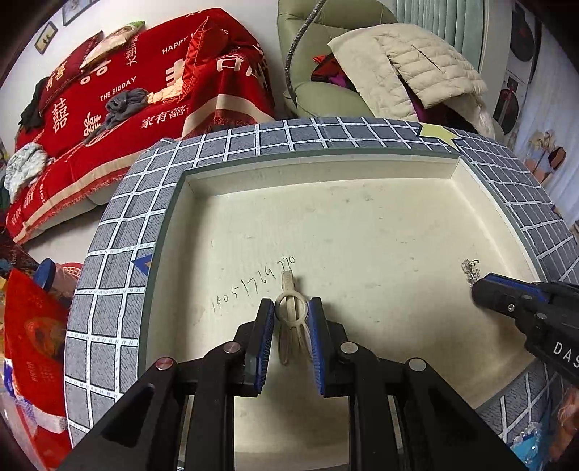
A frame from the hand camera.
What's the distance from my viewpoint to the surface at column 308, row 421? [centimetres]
9.4 cm
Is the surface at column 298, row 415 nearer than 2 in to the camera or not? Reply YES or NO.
NO
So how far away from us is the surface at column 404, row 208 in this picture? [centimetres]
17.8 cm
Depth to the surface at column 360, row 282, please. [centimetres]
14.0 cm
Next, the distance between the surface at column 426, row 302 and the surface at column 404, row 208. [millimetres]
87 mm
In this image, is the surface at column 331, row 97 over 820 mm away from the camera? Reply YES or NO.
NO
